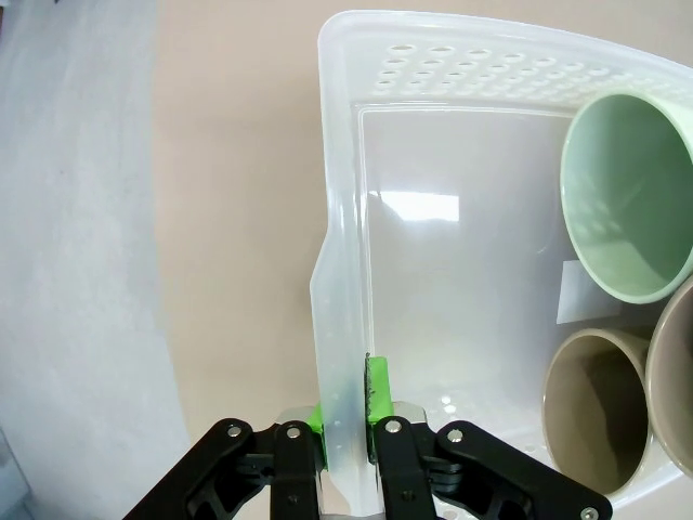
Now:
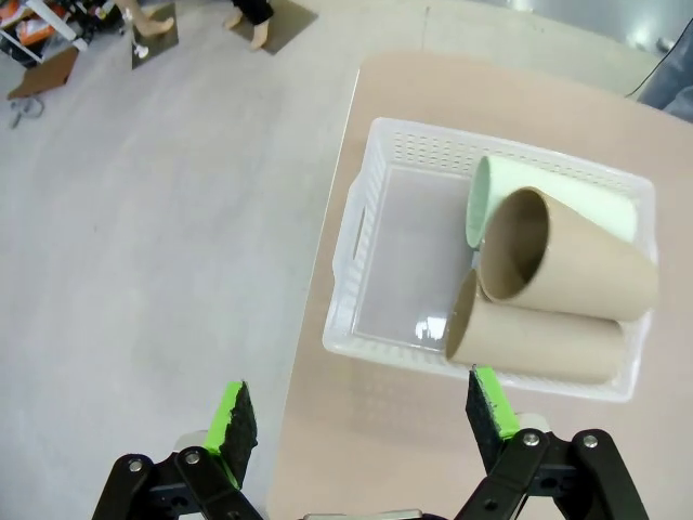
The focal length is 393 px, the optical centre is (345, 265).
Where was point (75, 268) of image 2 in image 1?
[54, 216]
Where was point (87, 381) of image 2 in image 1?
[96, 323]
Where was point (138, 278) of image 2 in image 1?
[112, 208]
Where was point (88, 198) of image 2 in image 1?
[47, 144]
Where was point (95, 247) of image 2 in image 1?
[66, 190]
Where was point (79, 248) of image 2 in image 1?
[52, 196]
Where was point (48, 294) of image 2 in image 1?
[38, 250]
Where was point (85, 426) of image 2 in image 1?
[106, 366]
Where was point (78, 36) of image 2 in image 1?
out of view
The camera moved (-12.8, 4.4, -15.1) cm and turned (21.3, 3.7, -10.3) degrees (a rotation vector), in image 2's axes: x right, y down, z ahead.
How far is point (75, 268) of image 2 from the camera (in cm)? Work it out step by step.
Same point in image 1: (54, 216)
Lens distortion: too large to triangulate
Depth by eye ≈ 144.2 cm
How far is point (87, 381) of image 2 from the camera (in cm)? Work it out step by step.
Same point in image 1: (96, 323)
Lens distortion: too large to triangulate
Depth by eye ≈ 135.7 cm
